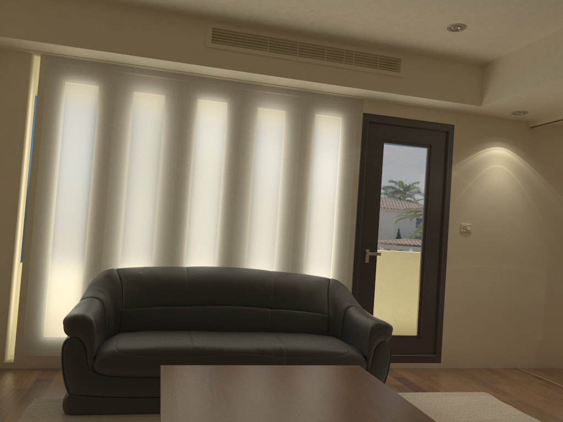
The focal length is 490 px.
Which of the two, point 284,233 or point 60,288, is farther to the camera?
point 284,233

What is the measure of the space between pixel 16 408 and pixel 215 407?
182 cm

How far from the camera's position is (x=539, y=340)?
518 cm

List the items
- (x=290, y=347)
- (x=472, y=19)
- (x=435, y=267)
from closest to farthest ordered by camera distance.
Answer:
(x=290, y=347), (x=472, y=19), (x=435, y=267)

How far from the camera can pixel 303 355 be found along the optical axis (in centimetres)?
346

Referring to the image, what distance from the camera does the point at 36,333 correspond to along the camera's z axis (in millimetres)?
3997

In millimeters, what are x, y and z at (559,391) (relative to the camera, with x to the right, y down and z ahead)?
(2505, 1624, 4385)

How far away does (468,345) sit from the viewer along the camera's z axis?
498 centimetres

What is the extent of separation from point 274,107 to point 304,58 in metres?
0.52

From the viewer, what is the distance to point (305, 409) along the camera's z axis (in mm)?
2195

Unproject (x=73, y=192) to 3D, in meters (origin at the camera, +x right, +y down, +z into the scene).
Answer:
(-1.74, -0.15, 4.08)

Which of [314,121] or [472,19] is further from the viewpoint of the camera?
[314,121]

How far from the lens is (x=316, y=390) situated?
246 centimetres

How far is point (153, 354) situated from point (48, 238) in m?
1.53

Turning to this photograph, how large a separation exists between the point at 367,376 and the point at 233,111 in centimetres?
264

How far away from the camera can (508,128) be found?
514 centimetres

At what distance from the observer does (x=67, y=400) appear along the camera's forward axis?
3.10 metres

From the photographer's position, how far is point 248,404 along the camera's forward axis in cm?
221

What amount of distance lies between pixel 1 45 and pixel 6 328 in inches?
90.0

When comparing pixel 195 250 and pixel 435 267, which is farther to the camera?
pixel 435 267

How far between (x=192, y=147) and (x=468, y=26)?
2498mm

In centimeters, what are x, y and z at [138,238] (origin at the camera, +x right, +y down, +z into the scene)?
(-123, 24, 420)

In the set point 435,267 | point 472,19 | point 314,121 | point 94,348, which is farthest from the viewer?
point 435,267
